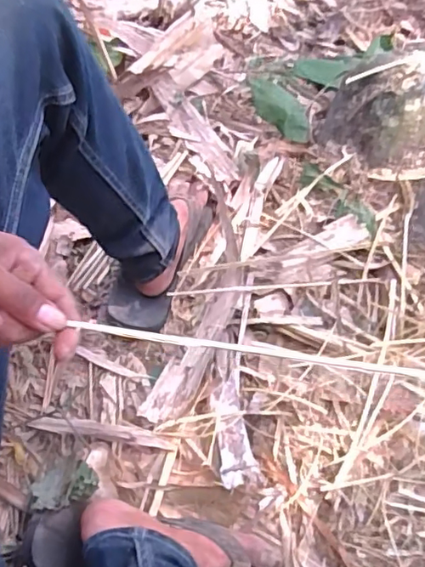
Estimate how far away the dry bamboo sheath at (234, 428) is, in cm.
63.8
